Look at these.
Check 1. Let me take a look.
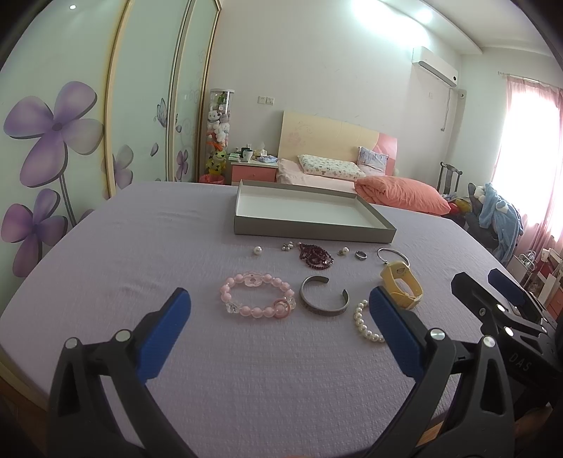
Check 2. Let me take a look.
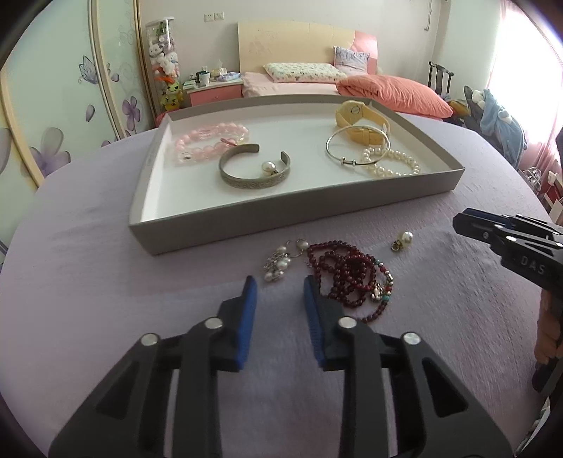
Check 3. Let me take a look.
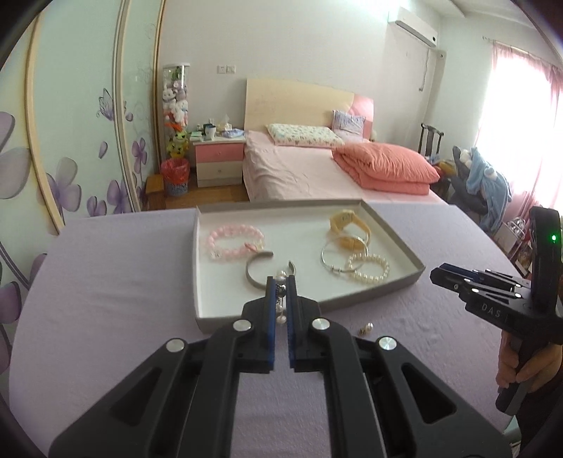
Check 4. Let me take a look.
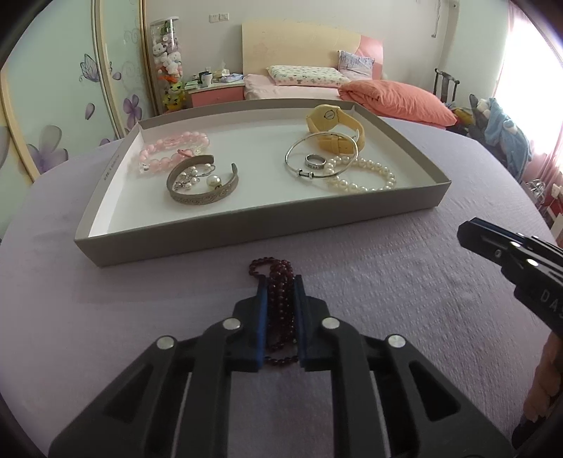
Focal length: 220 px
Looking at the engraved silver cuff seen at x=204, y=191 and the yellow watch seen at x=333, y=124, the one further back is the yellow watch.
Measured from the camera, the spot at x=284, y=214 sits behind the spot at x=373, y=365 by 0.069 metres.
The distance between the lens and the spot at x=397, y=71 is 1.782 metres.
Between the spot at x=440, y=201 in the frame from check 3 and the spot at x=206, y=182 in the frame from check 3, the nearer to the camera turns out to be the spot at x=440, y=201 in the frame from check 3.
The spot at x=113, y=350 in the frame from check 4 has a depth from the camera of 0.091 metres.
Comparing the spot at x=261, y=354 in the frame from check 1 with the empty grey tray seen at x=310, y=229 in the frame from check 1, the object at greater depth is the empty grey tray seen at x=310, y=229 in the frame from check 1.
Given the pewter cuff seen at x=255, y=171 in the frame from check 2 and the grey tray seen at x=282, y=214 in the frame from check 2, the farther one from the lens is the pewter cuff.
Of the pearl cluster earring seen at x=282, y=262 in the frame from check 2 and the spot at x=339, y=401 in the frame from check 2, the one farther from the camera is the pearl cluster earring seen at x=282, y=262 in the frame from check 2.
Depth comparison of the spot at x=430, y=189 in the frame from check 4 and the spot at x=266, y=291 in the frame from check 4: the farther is the spot at x=430, y=189 in the frame from check 4.
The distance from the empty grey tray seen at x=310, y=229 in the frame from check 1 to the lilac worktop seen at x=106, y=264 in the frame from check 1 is 0.343 metres.
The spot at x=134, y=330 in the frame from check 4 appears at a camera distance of 0.103 metres.
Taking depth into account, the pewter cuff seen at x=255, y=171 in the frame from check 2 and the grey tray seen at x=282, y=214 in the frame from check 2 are 0.074 metres apart.
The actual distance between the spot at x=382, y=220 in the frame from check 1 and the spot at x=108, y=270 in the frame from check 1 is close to 0.537 metres.
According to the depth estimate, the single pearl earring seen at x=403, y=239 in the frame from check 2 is 0.146 metres from the camera.
